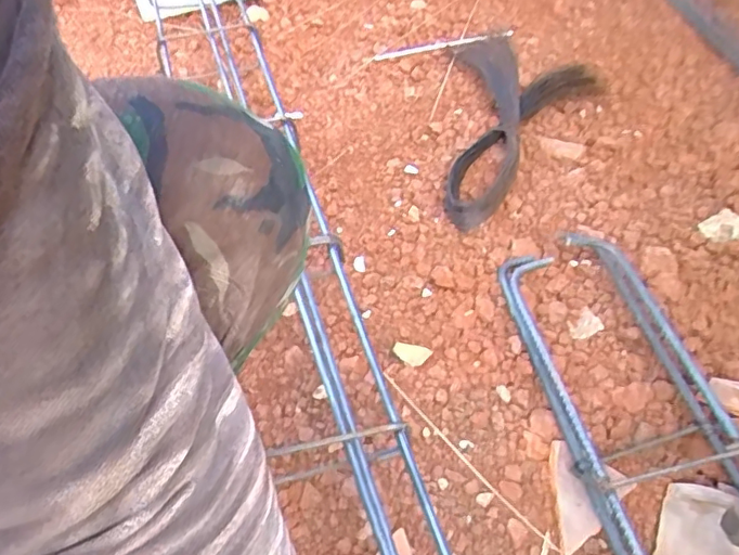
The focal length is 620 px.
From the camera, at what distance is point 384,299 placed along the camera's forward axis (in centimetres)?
74.7

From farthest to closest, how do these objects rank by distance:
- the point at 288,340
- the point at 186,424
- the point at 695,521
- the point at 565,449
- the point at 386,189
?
the point at 386,189
the point at 288,340
the point at 565,449
the point at 695,521
the point at 186,424

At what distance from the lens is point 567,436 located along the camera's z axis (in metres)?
0.625

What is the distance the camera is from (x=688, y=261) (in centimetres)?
78.2

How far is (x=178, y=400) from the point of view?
208 millimetres

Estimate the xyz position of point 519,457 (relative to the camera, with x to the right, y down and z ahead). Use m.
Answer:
(0.151, 0.182, 0.625)

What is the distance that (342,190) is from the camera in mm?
871

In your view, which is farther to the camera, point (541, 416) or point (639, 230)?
point (639, 230)

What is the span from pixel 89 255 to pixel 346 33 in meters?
1.041

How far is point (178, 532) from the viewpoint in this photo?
0.698 ft

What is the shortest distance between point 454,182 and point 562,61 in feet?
1.477

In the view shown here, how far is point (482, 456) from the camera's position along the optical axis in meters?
0.629

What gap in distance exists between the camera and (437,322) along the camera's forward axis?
0.723 metres

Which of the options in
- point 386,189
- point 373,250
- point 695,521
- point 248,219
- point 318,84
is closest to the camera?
point 248,219

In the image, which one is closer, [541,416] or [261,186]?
[261,186]

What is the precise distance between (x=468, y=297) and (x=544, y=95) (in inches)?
18.48

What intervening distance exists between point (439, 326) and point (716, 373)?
0.992 ft

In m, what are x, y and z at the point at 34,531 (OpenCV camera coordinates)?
(-0.100, 0.076, 0.184)

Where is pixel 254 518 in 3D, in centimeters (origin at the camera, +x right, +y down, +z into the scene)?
(-4.4, 9.1, 23.4)

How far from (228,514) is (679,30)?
1.331 metres

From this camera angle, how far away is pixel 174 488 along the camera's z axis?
0.208m

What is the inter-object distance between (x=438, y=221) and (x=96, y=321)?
665mm

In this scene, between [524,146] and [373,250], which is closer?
[373,250]
